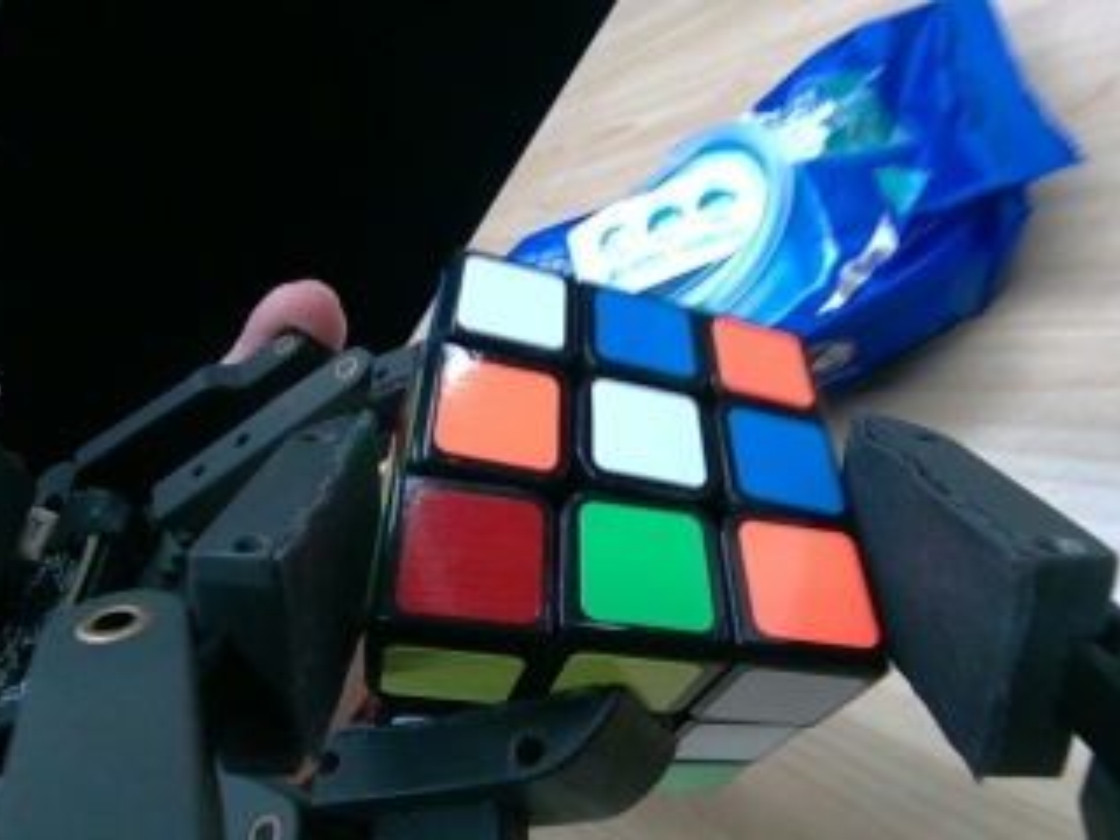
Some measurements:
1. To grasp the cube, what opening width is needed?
Approximately 5.3 cm.
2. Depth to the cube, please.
Estimated at 9.6 cm.
